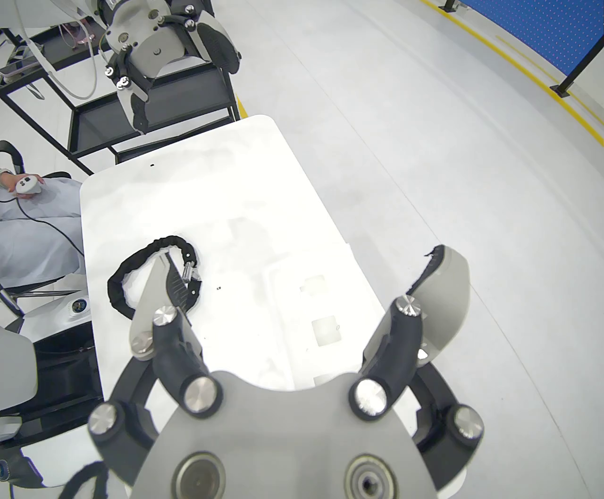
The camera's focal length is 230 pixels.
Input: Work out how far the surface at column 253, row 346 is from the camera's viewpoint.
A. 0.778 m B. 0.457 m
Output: B
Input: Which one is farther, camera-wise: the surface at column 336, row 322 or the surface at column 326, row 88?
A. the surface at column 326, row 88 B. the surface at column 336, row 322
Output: A
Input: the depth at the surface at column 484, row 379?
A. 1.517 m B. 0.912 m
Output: B
